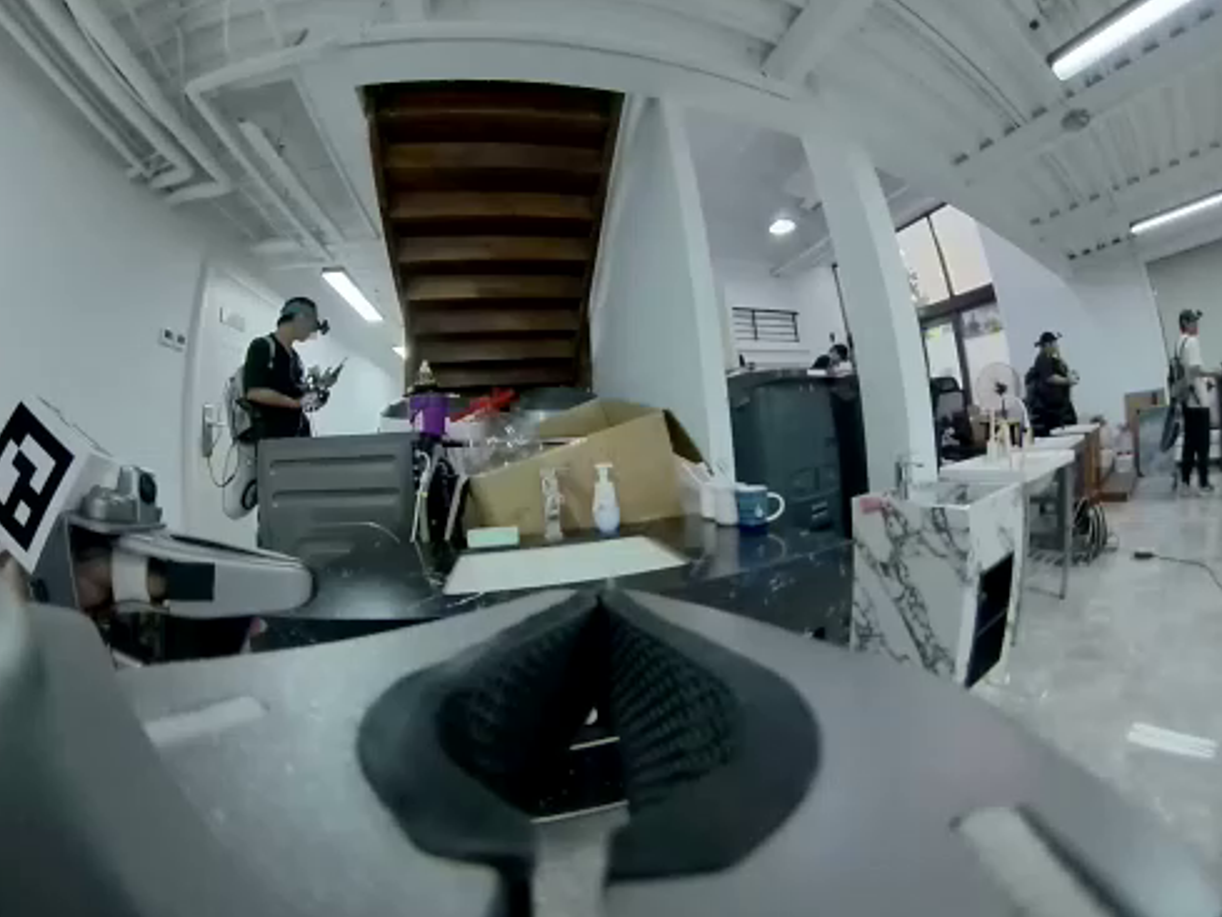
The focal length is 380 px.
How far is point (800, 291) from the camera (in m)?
4.382
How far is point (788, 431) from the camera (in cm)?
148.0
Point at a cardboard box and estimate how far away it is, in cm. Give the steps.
Position in the image: (630, 436)
Opposite edges: (472, 483), (696, 449)
Size in pixels = sqrt((696 - 472)^2 + (483 - 449)^2) = 227 px
Physical size: about 63.1 cm
Distance from the camera = focal length * physical size / size in pixels = 380 * 63.1 / 227 = 105.6 cm
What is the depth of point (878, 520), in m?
1.083
